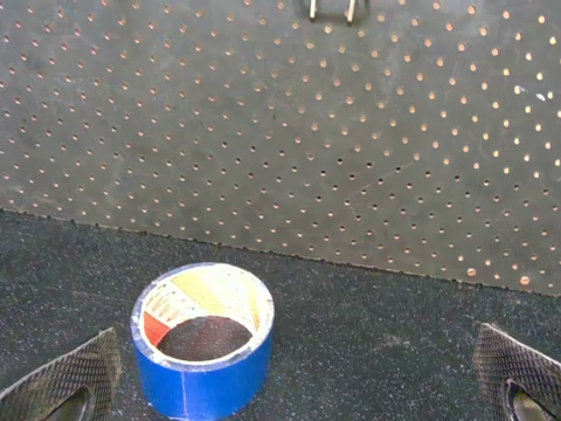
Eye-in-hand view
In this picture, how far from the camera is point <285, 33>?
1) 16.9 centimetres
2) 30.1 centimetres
2
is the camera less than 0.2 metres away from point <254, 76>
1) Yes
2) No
2
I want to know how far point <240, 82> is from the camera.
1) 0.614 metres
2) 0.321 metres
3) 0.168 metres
2
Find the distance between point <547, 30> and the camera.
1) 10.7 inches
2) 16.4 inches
1
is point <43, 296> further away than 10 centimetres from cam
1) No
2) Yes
2
